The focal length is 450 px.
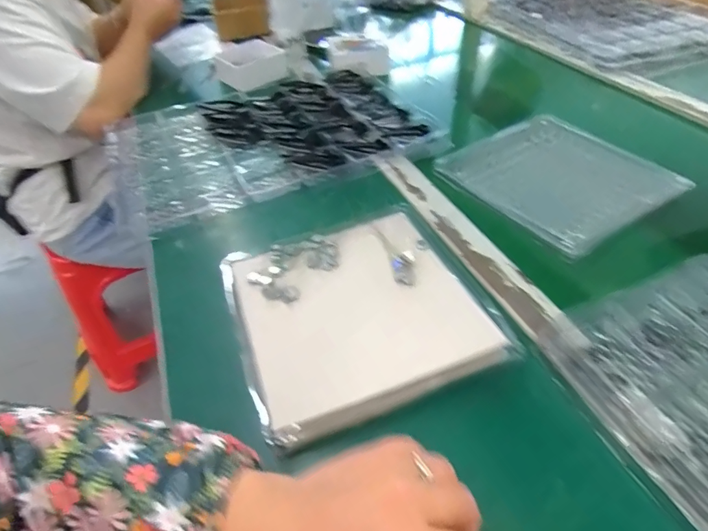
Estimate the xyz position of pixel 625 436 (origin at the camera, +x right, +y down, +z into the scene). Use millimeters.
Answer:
(189, 119, 322)

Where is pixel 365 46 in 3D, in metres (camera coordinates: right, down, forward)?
(0.022, -0.424, 0.850)

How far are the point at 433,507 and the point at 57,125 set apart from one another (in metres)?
0.91

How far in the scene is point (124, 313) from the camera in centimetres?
138.1

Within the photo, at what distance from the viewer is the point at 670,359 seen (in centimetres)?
34.7

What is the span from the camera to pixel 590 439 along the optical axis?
35.1 cm

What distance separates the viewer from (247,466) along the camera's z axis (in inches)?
10.19

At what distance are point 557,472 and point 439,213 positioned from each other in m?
0.28

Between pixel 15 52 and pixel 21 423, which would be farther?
pixel 15 52

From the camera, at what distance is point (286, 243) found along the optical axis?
0.46 metres

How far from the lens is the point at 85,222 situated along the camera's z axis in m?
0.92

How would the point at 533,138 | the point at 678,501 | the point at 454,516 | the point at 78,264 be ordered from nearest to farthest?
the point at 454,516 → the point at 678,501 → the point at 533,138 → the point at 78,264

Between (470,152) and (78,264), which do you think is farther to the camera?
(78,264)

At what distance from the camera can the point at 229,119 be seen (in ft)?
2.34

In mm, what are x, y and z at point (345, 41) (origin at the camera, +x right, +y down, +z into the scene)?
(-18, -436, 854)

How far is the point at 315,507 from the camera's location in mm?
226

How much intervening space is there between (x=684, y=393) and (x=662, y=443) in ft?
0.14

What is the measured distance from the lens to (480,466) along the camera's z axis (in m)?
0.37

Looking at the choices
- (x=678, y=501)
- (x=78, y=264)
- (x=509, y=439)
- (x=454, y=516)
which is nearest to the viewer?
(x=454, y=516)

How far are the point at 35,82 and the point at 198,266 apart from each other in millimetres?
481

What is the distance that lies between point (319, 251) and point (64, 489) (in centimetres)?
27.2

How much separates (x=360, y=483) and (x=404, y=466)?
0.03 m

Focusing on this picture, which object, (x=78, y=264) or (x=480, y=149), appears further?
(x=78, y=264)
